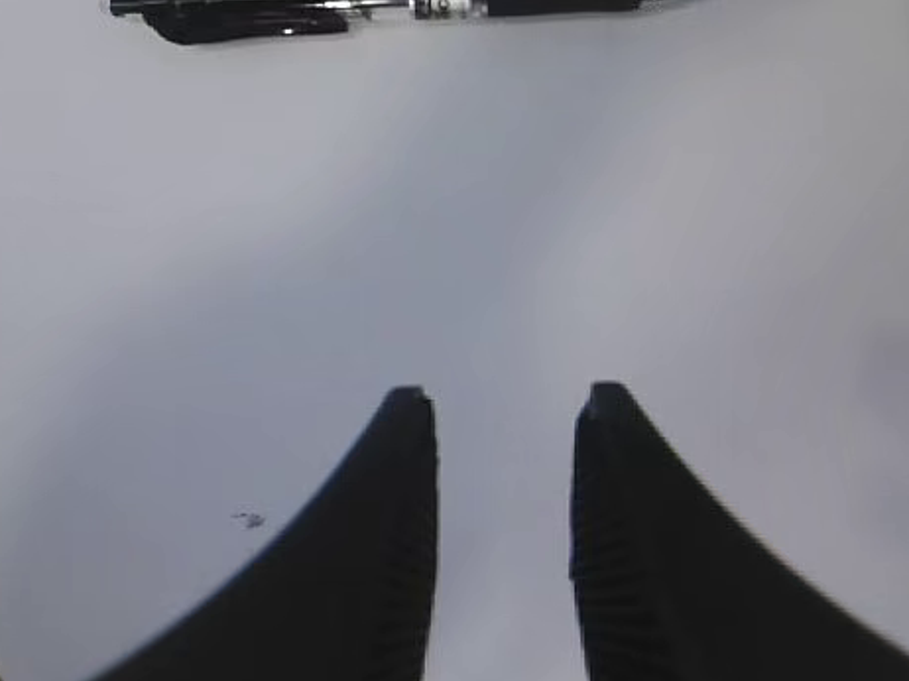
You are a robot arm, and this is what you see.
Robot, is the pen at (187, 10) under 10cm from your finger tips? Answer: nope
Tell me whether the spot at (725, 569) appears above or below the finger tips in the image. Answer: below
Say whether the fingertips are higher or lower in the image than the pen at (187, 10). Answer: lower
